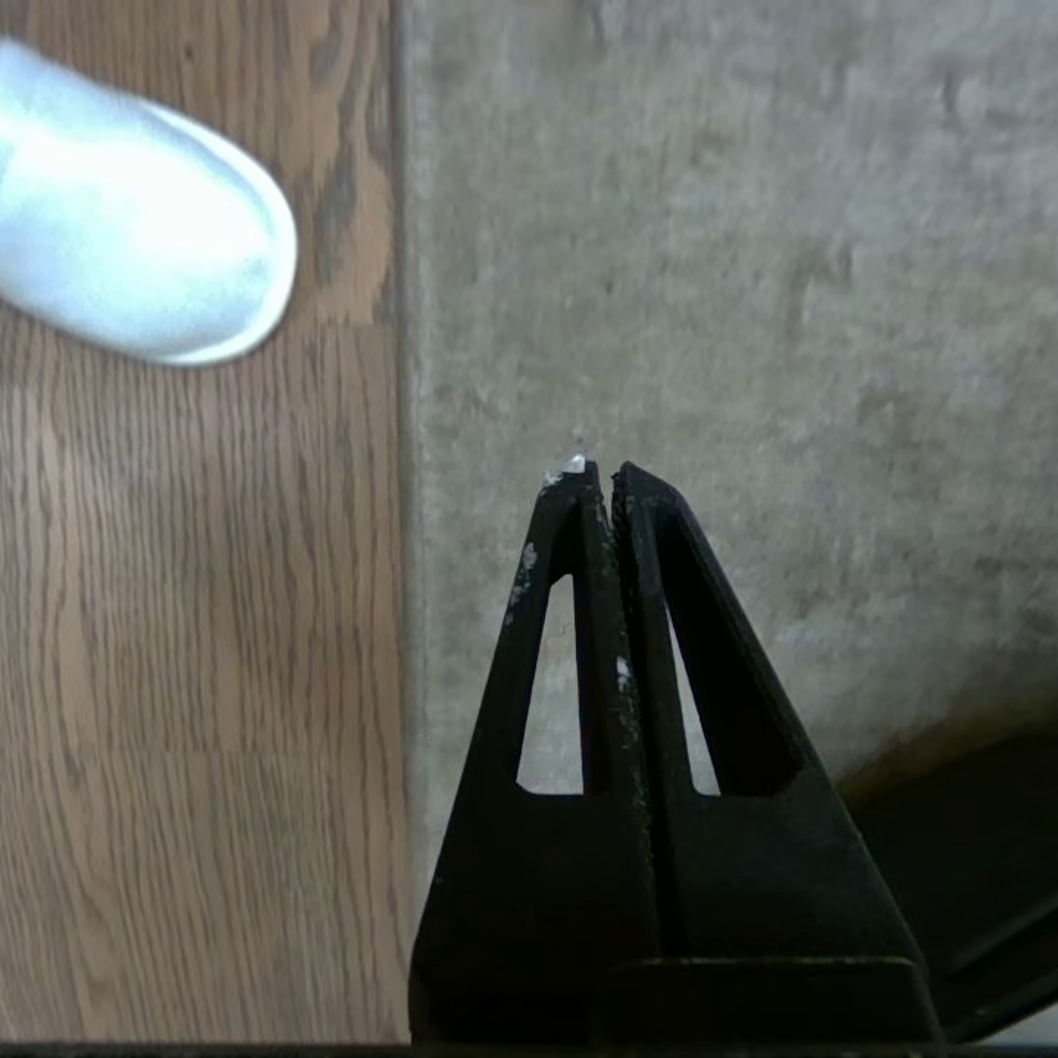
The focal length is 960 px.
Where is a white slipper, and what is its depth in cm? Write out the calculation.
Location: (103, 215)
Opposite edges: (14, 305), (115, 90)
Size in the image = √((115 − 14)² + (305 − 90)²) = 238 px
Real size ≈ 10.5 cm
Depth = focal length × real size / size in the image = 960 × 10.5 / 238 = 42.4 cm
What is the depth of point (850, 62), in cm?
42.7
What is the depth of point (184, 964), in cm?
55.9
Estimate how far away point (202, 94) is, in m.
0.436
